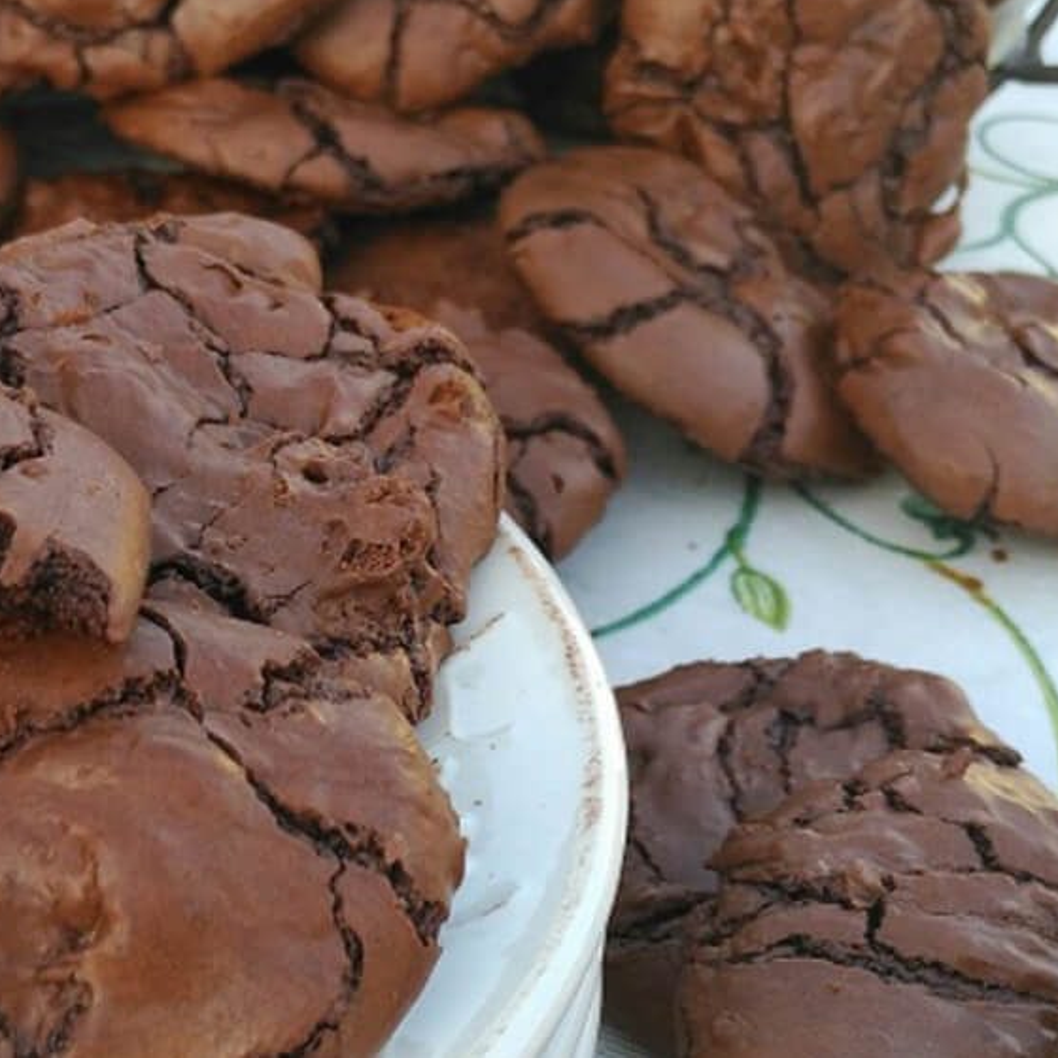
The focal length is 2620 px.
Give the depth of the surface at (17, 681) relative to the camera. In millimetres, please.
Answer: About 285 millimetres.
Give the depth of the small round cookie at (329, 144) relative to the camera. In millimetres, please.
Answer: About 412 millimetres.
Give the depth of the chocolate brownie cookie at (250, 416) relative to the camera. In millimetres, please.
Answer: About 326 millimetres.
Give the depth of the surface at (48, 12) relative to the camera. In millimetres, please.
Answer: About 413 millimetres.
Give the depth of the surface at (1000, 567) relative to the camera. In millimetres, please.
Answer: About 418 millimetres.
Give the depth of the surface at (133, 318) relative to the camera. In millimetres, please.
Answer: About 331 millimetres.
